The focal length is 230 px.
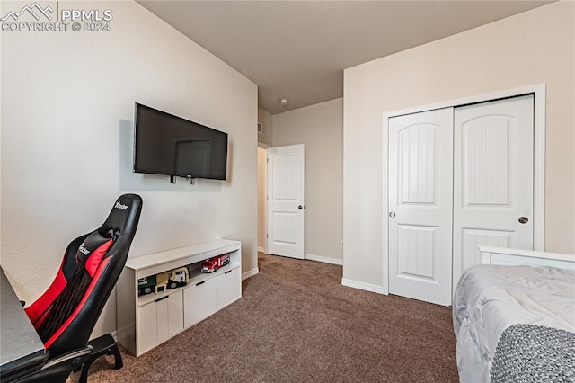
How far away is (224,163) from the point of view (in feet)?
8.82

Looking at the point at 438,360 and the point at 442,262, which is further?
the point at 442,262

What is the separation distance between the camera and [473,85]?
2225mm

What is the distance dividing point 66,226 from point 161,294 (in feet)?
2.61

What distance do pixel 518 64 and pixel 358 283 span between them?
8.74 ft

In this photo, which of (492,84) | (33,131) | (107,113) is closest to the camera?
(33,131)

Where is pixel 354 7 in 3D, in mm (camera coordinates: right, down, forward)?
(570, -1566, 1968)

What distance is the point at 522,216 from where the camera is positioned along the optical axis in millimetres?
2064

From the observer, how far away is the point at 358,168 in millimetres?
2855

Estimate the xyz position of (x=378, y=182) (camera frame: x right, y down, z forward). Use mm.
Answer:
(1074, -101, 2721)

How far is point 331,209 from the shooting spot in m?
3.96

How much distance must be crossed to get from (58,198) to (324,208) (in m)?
3.32

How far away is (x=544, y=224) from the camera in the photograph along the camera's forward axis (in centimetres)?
195

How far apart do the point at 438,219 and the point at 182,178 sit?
2.67 m

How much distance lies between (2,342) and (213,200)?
6.79 ft

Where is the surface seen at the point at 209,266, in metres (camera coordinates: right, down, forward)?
(-0.77, 0.74, 2.28)

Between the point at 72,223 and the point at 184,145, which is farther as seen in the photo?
the point at 184,145

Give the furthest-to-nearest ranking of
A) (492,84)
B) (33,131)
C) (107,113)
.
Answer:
(492,84) → (107,113) → (33,131)

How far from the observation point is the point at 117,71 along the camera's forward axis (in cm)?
181

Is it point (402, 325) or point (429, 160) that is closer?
point (402, 325)

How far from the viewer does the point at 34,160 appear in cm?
142

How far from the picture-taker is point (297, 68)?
292cm

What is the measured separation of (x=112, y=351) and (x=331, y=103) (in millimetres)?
3987
